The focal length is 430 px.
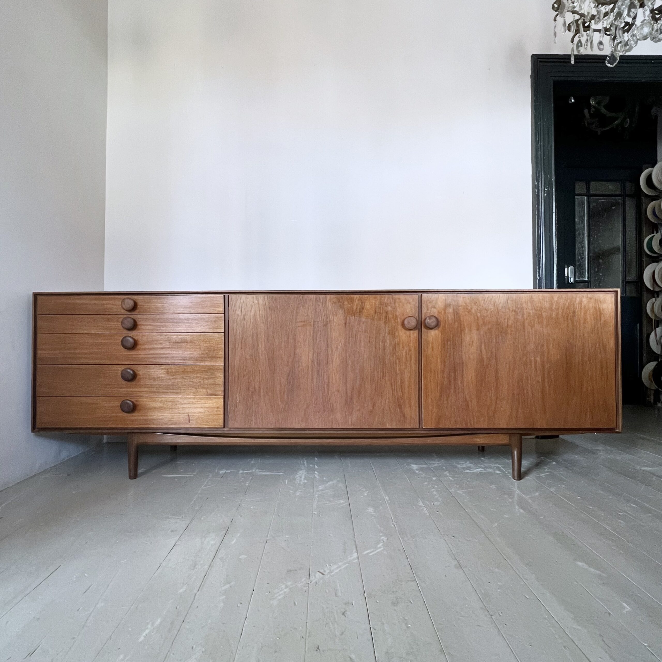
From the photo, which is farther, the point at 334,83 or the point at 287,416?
the point at 334,83

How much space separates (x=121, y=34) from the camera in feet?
6.82

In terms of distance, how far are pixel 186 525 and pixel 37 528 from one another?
377 mm

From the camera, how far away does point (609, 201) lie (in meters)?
3.70

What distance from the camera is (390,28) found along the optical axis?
2.10 metres

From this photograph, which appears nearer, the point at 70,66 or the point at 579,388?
the point at 579,388

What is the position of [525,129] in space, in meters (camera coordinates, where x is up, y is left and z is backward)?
(0.98, -0.94, -2.10)

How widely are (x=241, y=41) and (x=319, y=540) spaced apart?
2202 mm

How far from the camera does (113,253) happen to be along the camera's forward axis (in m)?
2.06

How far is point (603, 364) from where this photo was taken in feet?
4.73

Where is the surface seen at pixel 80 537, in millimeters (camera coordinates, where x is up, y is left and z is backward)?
(-509, 617, -1066)

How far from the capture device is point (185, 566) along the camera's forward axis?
3.04ft

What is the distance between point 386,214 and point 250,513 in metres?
1.45

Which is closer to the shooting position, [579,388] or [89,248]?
[579,388]

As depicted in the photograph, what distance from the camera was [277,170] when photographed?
2064 mm

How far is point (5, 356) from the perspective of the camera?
1.49m

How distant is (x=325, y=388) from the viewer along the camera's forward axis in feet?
4.81

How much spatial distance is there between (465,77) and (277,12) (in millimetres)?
960

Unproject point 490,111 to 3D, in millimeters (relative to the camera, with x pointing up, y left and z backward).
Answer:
(1068, -776, -2102)

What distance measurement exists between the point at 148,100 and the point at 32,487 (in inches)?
68.6

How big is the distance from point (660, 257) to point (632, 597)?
3.69 metres
